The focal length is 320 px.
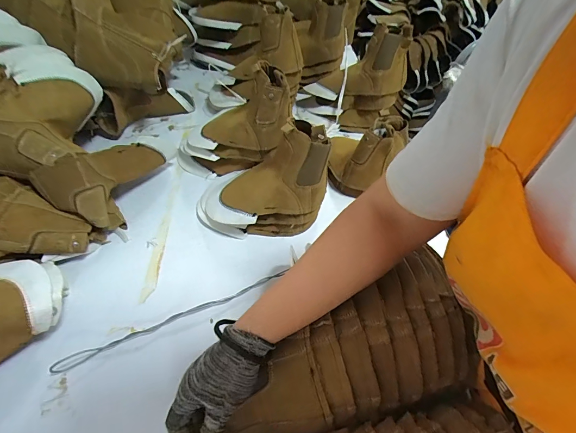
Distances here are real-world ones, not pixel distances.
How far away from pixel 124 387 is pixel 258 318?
255 mm

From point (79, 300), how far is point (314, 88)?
76.1 cm

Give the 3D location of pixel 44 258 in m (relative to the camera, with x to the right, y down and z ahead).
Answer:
(-0.400, 0.068, 0.524)

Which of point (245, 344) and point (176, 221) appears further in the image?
point (176, 221)

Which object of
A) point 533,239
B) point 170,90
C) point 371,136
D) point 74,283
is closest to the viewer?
point 533,239

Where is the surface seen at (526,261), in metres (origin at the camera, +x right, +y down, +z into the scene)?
(0.143, 0.027, 0.192)

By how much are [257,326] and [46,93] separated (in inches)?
23.27

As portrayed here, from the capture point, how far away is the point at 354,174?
2.233 feet

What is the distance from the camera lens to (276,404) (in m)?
0.347

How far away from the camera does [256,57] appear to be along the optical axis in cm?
81.9

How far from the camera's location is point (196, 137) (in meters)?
0.733

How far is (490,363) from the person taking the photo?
0.277 metres

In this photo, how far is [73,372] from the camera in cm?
44.2

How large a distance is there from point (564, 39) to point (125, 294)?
1.960 feet

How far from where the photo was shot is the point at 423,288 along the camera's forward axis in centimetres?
38.8

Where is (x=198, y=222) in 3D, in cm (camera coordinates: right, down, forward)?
(-17.9, 1.1, 63.8)

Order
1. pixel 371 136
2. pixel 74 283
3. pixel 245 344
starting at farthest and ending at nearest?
pixel 371 136
pixel 74 283
pixel 245 344

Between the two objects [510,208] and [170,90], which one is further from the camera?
[170,90]

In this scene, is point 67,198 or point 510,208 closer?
point 510,208

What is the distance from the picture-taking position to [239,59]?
3.679 feet

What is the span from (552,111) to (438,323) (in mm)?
259

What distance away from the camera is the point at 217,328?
0.352 meters

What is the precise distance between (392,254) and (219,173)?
0.478 meters
